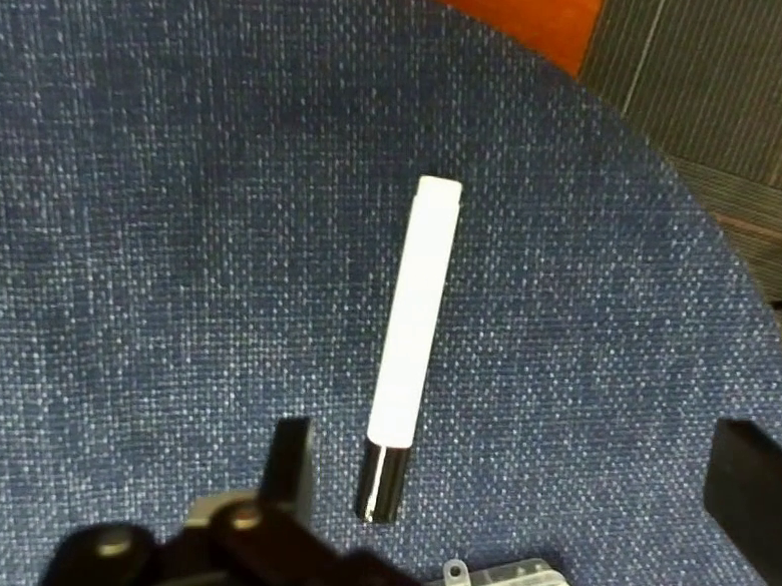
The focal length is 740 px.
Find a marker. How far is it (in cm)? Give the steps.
Position in the image: (432, 216)
Opposite edges: (372, 522), (440, 179)
Span in pixels = √((440 - 372)² + (522 - 179)²) = 350 px
Physical span ≈ 13.5 cm
Distance = focal length · physical span / span in pixels = 740 · 13.5 / 350 = 28.5 cm
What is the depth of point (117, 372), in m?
0.28
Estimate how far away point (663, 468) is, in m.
0.32
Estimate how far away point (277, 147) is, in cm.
26.4
